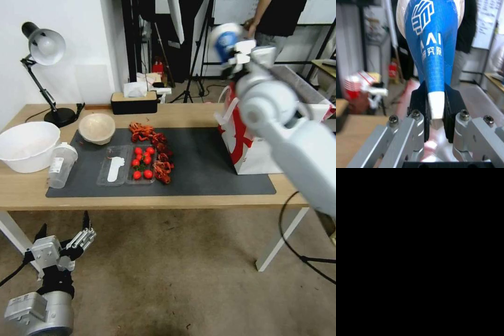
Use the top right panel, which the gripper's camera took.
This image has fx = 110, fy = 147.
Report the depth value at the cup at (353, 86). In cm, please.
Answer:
~90.8 centimeters
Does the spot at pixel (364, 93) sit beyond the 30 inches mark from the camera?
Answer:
yes
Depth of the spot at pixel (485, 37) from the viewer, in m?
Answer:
~2.623 meters
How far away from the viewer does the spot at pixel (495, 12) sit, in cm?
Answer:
~242.5 centimeters
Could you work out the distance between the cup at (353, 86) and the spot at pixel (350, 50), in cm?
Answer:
~21.4 centimeters
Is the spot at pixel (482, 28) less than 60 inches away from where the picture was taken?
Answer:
no
